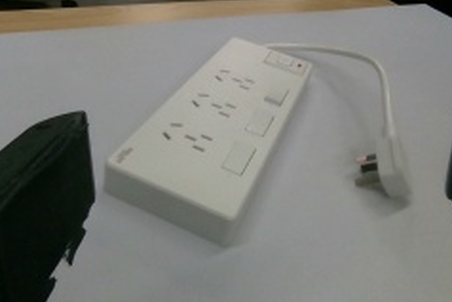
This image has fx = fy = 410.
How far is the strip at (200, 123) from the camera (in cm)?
29.6
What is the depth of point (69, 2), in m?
1.81
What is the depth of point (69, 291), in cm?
20.4
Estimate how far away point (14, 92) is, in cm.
32.4
